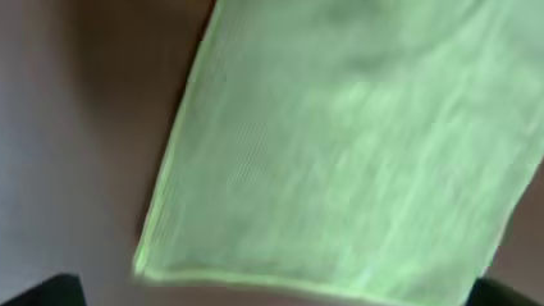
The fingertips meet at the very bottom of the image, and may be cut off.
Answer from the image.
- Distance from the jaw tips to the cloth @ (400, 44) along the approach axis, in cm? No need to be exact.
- Estimated 18 cm.
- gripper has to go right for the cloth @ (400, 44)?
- yes
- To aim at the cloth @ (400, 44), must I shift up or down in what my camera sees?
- Looks like up.
